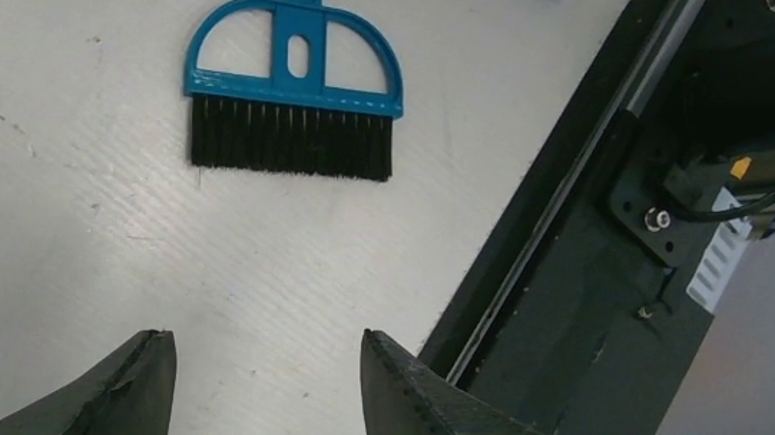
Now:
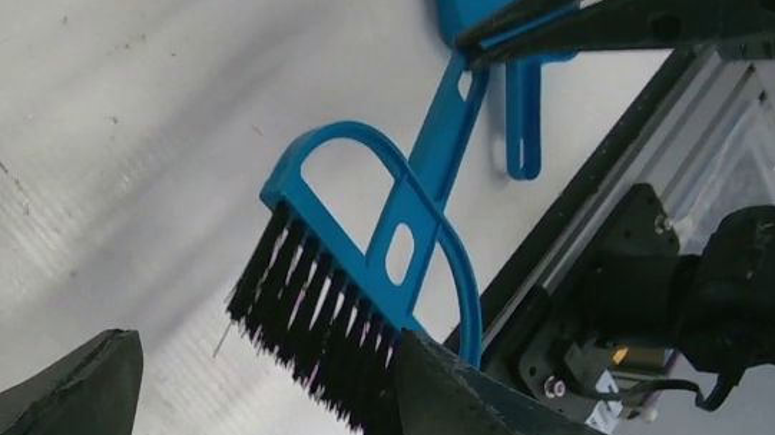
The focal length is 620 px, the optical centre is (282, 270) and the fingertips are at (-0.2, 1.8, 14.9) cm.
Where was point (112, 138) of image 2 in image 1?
[99, 59]
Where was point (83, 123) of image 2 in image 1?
[66, 51]
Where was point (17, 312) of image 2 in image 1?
[52, 254]
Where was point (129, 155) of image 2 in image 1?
[121, 72]
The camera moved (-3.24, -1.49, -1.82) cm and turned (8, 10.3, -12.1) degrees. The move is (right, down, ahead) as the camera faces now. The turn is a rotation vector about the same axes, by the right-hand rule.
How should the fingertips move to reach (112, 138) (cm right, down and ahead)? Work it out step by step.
Same point in image 1: (99, 59)
Lens distortion: small
Without the rotation = (99, 59) rotated by (-8, -10.3, 12.1) degrees = (23, 95)
Parallax in x = 23 - 112 = -89 px
Pixels from centre = 23 - 282 = -259 px
Depth = (focal length × move right - pixels from centre × move ahead) / parallax = (620 × (-3.24) - (-259) × (-1.82)) / (-89) = (-2008.8 - 471.38) / (-89) = -2480.18 / (-89) = 27.9 cm
Right of the camera = (x - centre x) × depth / focal length = (112 - 282) × 27.9 / 620 = -7.7 cm
Down from the camera = (y - centre y) × depth / focal length = (138 - 270) × 27.9 / 620 = -5.9 cm
From the fingertips = (right, down, depth) - fingertips = (-7.7, -5.9, 27.9) - (-0.2, 1.8, 14.9) = (-7.5, -7.7, 13.0) cm
Would the fingertips close on that exact spot? no
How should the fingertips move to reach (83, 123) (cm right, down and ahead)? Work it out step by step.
Same point in image 1: (66, 51)
Lens distortion: small
Without the rotation = (66, 51) rotated by (-8, -10.3, 12.1) degrees = (-10, 79)
Parallax in x = -10 - 83 = -93 px
Pixels from centre = -10 - 282 = -292 px
Depth = (focal length × move right - pixels from centre × move ahead) / parallax = (620 × (-3.24) - (-292) × (-1.82)) / (-93) = (-2008.8 - 531.44) / (-93) = -2540.24 / (-93) = 27.3 cm
Right of the camera = (x - centre x) × depth / focal length = (83 - 282) × 27.3 / 620 = -8.8 cm
Down from the camera = (y - centre y) × depth / focal length = (123 - 270) × 27.3 / 620 = -6.5 cm
From the fingertips = (right, down, depth) - fingertips = (-8.8, -6.5, 27.3) - (-0.2, 1.8, 14.9) = (-8.6, -8.3, 12.4) cm
Would the fingertips close on that exact spot? no
